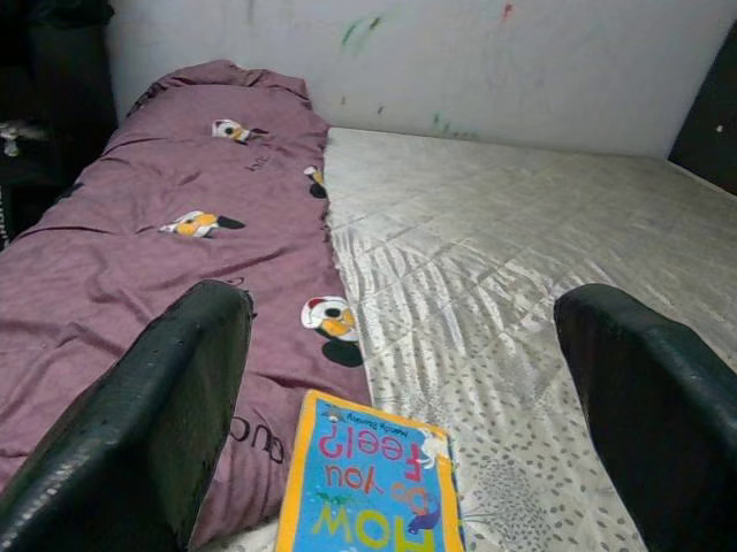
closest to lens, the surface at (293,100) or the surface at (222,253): the surface at (222,253)
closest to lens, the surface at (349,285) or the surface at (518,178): the surface at (349,285)
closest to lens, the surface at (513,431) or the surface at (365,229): the surface at (513,431)
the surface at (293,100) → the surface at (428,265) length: 74 centimeters
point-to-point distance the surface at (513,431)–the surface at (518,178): 89 centimeters
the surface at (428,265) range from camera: 81 centimeters
